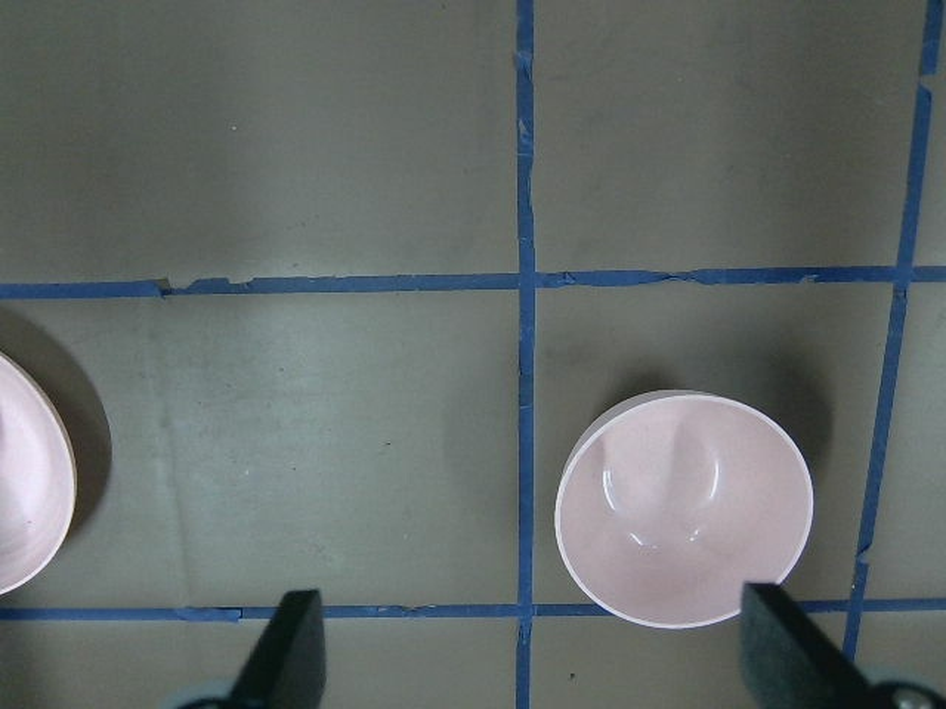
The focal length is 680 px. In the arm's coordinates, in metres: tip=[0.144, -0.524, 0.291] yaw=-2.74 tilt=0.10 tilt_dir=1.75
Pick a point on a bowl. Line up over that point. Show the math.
Bowl: pixel (683, 511)
Going straight down, the gripper lands at: (505, 361)
Gap right in the image: about 0.120 m
Gap up in the image: about -0.105 m
Image right, in the arm's axes = (cos(yaw), sin(yaw)) = (cos(-2.74), sin(-2.74)) = (-0.920, -0.391)
Image up, in the arm's axes = (-sin(yaw), cos(yaw)) = (0.391, -0.920)
Move = gap right * image right + gap up * image up = 0.120 * (-0.920, -0.391) + (-0.105) * (0.391, -0.920) = (-0.151, 0.050) m
Goal = tip + move = (0.144, -0.524) + (-0.151, 0.050) = (-0.007, -0.474) m
Length of the move = sqrt((-0.151)^2 + 0.050^2) = 0.159 m
Already lined up (within 0.02 m)? 0.159 >= 0.02, so no
